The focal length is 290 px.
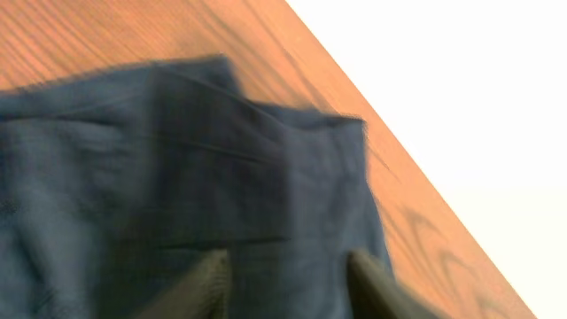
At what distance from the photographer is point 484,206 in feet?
1.526

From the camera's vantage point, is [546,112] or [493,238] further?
[493,238]

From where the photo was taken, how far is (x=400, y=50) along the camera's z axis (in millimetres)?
388

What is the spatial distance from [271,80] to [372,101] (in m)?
0.180

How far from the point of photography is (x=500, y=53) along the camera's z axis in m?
0.329

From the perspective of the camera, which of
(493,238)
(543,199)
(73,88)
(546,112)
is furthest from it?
(493,238)

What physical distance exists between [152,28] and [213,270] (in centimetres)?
30.4

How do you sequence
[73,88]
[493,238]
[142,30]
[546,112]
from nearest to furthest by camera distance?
[73,88] < [142,30] < [546,112] < [493,238]

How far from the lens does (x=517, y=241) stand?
0.470m

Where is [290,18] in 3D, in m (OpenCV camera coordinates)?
(0.006, -0.213, 0.429)

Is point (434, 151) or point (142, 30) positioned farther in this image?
point (434, 151)

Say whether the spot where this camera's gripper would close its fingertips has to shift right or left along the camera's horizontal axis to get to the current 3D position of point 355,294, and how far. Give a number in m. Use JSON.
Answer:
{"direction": "right", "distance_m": 0.018}

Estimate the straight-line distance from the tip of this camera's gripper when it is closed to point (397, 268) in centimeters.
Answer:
35.6

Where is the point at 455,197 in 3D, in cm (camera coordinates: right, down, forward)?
(28.8, 6.2, 48.4)

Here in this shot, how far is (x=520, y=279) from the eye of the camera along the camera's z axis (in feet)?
1.692

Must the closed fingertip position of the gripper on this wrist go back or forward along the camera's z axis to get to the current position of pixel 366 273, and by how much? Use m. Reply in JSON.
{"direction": "back", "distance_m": 0.020}

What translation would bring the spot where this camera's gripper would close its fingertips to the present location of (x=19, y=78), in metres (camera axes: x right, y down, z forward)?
(-0.210, -0.098, 0.130)

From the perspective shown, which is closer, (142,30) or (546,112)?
(142,30)

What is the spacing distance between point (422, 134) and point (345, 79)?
14.7 cm

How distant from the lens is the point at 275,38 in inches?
15.67

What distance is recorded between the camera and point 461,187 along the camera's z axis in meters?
0.467

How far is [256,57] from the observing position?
0.370 meters

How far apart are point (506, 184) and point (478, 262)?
17.3cm

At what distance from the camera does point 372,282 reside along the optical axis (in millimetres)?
71

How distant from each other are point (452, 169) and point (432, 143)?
55 millimetres

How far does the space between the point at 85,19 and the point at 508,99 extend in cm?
47.5

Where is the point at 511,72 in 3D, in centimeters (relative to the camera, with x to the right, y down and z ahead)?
(26.5, -10.4, 33.4)
